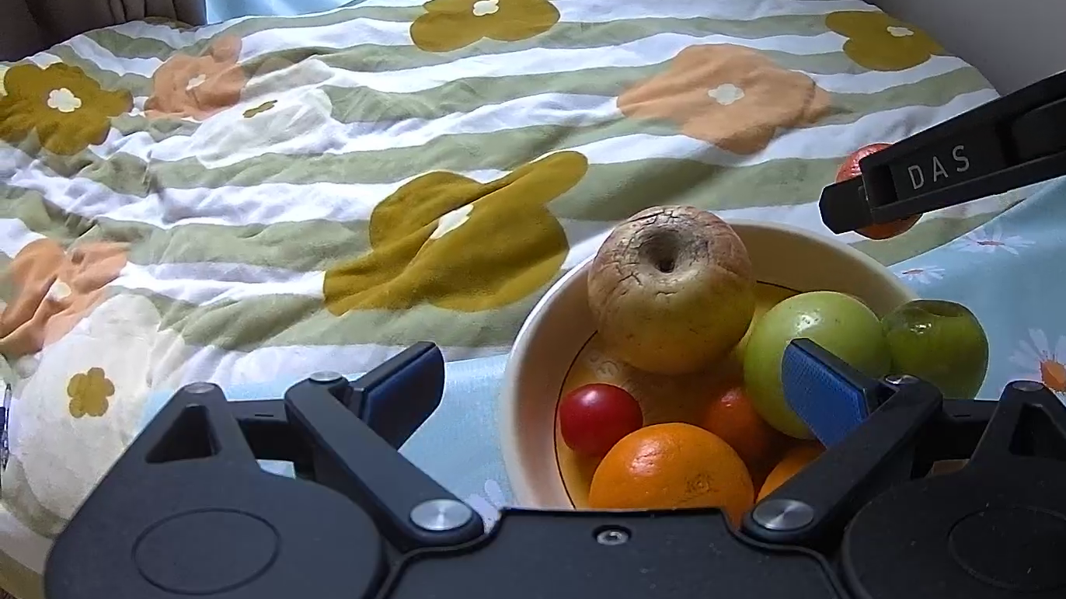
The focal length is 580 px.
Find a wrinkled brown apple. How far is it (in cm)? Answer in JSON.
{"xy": [670, 280], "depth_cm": 22.3}
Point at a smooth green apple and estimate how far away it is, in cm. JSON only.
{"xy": [938, 343], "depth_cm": 18.8}
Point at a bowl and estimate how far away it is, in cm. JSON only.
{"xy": [792, 259], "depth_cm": 28.3}
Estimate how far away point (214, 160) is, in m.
0.706
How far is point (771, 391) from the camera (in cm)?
18.7
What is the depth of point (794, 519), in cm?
6.0
